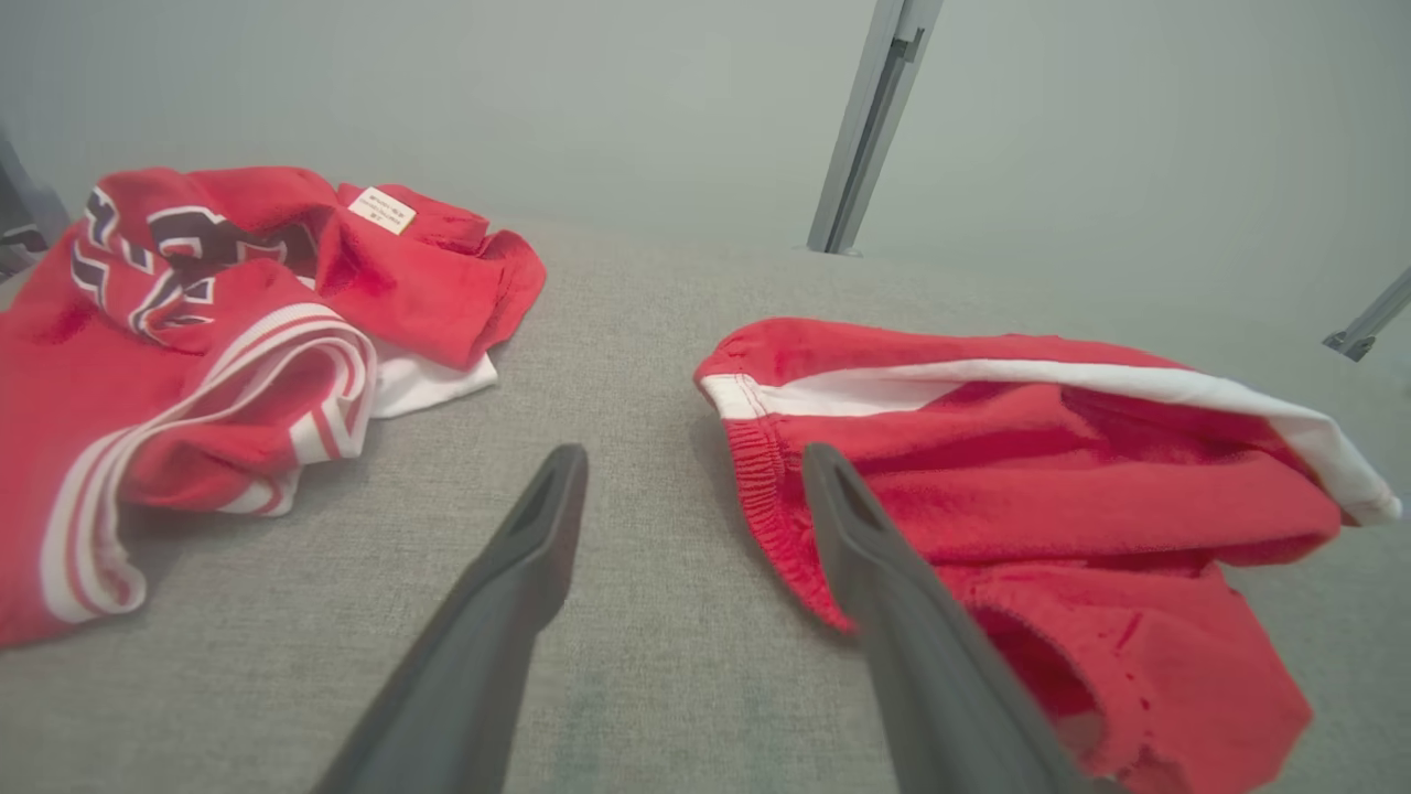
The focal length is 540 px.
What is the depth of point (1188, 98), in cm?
64.3
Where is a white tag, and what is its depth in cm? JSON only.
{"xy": [375, 205], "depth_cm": 26.9}
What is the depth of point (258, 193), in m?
0.219
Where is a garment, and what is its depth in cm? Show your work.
Position in the image: (1065, 503)
Opposite edges: (696, 371), (1251, 613)
Size in pixels = √((1251 − 696)² + (613 − 371)²) = 605 px
Physical size ≈ 21.0 cm
Distance = focal length × physical size / size in pixels = 540 × 21.0 / 605 = 18.7 cm
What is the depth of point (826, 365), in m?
0.217
